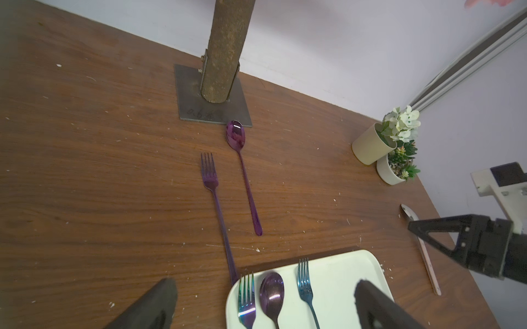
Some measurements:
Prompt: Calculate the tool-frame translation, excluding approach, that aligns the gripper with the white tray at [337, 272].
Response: Right: 0.140 m, down: 0.220 m.

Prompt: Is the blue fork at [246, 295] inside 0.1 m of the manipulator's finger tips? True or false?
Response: False.

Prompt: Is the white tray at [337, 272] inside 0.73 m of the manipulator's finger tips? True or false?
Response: True.

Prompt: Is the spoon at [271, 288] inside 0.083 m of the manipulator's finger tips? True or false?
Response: False.

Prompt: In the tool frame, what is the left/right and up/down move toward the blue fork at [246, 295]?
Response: Left: 0.025 m, down: 0.159 m.

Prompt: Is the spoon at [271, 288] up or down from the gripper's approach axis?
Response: Down.

